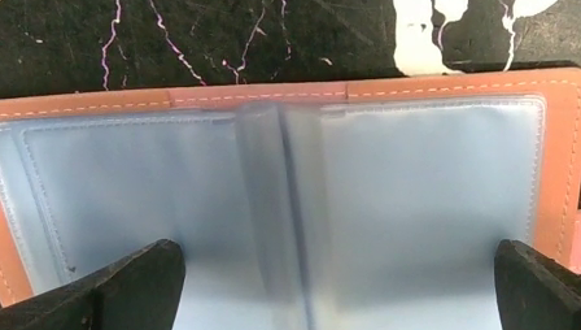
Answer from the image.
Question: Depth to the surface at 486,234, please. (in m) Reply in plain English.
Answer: From the lens, the surface at 486,234 is about 0.15m away.

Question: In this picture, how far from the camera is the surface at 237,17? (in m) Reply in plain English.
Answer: The surface at 237,17 appears at a camera distance of 0.13m.

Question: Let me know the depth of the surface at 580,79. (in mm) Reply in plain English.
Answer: The surface at 580,79 appears at a camera distance of 128mm.

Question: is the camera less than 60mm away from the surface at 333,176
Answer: No

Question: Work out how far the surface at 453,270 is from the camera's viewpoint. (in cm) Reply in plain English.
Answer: The surface at 453,270 is at a depth of 15cm.

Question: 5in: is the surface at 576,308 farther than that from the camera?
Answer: No

